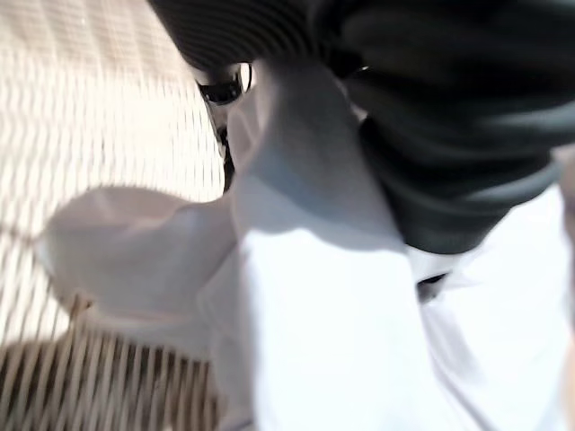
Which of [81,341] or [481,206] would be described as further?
[81,341]

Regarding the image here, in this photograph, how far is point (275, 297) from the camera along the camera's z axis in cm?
6.8

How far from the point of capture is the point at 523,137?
4.9cm

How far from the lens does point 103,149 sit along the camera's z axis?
0.199 metres

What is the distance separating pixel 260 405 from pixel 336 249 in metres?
0.040

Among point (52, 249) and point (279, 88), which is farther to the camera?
point (52, 249)

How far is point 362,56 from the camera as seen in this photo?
56 mm

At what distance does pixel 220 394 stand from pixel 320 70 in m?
0.115

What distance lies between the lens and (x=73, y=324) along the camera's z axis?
0.543 feet

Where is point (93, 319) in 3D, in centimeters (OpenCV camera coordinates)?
(-11.6, 5.1, 16.4)

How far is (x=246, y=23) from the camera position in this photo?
6.7 centimetres

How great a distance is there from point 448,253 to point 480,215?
1.4 centimetres

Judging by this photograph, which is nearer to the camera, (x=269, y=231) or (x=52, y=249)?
(x=269, y=231)

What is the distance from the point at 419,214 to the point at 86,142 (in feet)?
0.738

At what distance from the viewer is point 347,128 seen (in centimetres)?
7.4

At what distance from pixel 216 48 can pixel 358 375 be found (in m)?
0.092

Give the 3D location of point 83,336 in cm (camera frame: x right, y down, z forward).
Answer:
(-12.2, 6.1, 16.4)

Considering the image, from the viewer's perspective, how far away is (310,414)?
63 mm

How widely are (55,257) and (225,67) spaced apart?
0.151 meters

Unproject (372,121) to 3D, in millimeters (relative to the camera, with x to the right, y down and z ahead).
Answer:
(19, -27, 69)

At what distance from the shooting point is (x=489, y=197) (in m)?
0.060
